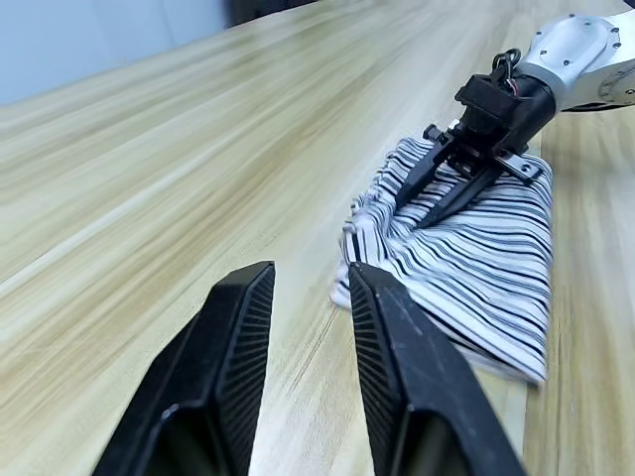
<question>From this vantage point, how far off is the point at 56,218 (m)? Use a full sentence.</question>
<answer>The distance from the camera to the point at 56,218 is 0.290 meters.</answer>
<question>Distance of the point at 454,178 from the lens (m)? Use a full sentence.</question>
<answer>The depth of the point at 454,178 is 0.278 meters.</answer>
<question>What's nearer the camera in this picture, the point at 346,224 or the point at 22,203? Use a full sentence.</question>
<answer>Between the point at 22,203 and the point at 346,224, the nearer to the camera turns out to be the point at 346,224.</answer>
<question>Can you tell me whether the point at 524,378 or the point at 198,253 is closer to the camera? Use a full sentence.</question>
<answer>Of the point at 524,378 and the point at 198,253, the lower depth value goes to the point at 524,378.</answer>
<question>I want to know how far the point at 302,232 is from the camera. In m, please. Use a full sentence.</question>
<answer>In camera coordinates, the point at 302,232 has a depth of 0.259 meters.</answer>
<question>Tell me the distance between the point at 302,232 and the point at 56,218. In m, please. Use a full sentence.</question>
<answer>From the point at 302,232 to the point at 56,218 it is 0.242 meters.</answer>
